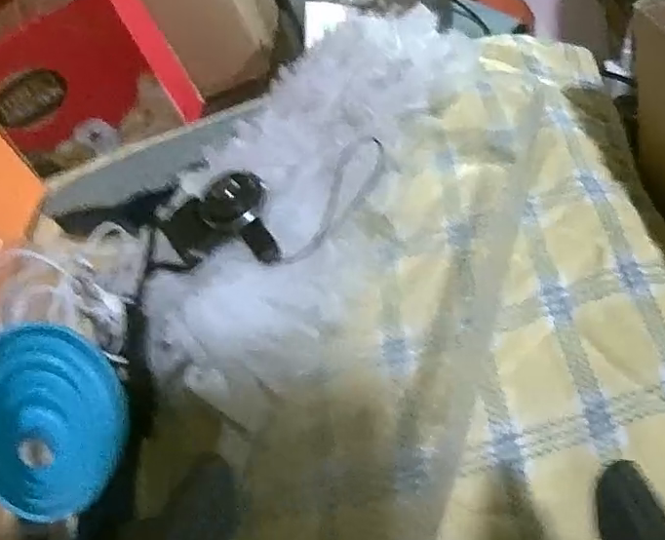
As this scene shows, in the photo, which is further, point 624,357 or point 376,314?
point 376,314

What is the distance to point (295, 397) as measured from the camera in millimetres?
209

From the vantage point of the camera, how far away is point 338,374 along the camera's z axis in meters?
0.208

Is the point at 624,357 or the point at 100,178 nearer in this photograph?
the point at 624,357

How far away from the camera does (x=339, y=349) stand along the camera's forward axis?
0.706ft

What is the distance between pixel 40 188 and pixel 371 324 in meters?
0.282

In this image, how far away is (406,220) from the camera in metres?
0.245

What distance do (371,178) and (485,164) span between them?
7.2 centimetres

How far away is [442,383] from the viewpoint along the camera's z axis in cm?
19.1

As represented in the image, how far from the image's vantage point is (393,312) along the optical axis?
217 mm

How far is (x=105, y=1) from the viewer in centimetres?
57.0

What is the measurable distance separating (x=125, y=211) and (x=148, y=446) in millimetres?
126

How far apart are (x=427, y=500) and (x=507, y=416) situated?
3.6 cm

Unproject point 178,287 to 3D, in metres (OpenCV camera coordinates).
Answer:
(-0.049, 0.005, 0.188)

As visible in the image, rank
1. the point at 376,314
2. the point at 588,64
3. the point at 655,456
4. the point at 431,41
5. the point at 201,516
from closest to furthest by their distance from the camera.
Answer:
the point at 201,516 → the point at 655,456 → the point at 376,314 → the point at 431,41 → the point at 588,64

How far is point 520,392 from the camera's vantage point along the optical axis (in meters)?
0.177

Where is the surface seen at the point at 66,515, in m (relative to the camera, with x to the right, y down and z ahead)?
(-0.088, 0.076, 0.169)
